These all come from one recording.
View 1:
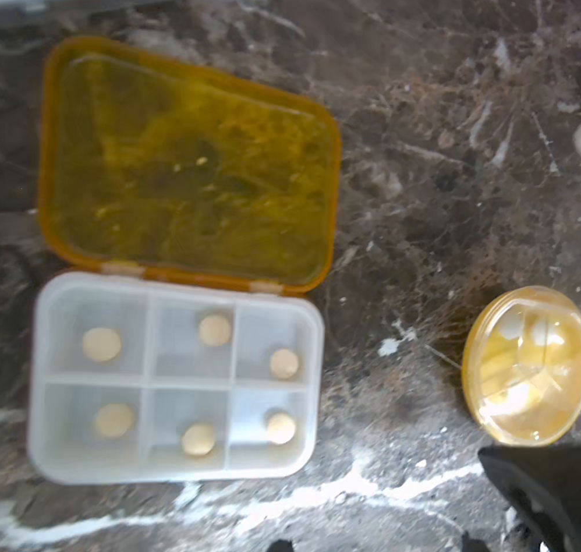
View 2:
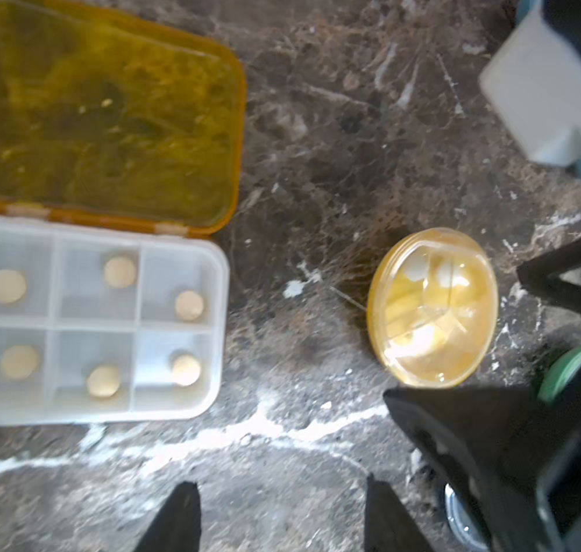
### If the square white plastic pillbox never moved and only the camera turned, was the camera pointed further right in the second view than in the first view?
Yes

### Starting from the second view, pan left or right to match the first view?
Left

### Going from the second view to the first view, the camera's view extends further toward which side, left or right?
Left

